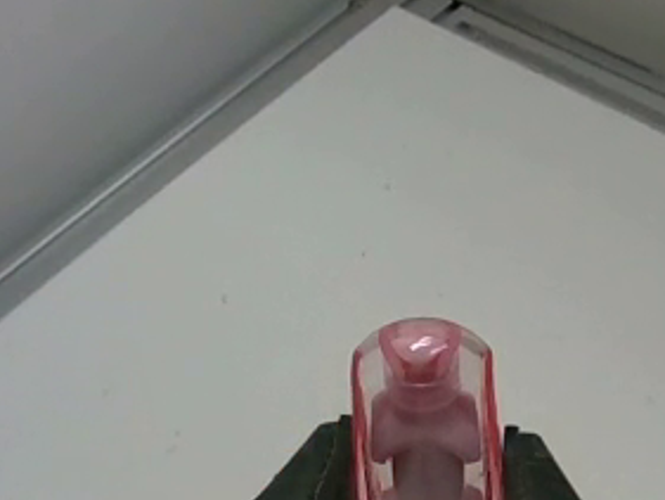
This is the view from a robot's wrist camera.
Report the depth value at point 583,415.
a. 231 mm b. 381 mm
b
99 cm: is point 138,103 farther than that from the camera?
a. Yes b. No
b
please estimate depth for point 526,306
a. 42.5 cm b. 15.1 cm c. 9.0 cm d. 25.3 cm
a
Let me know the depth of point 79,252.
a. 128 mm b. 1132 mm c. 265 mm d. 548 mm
d
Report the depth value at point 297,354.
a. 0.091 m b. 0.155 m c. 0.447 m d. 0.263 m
c
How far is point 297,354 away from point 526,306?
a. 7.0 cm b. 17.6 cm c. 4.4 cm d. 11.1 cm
d
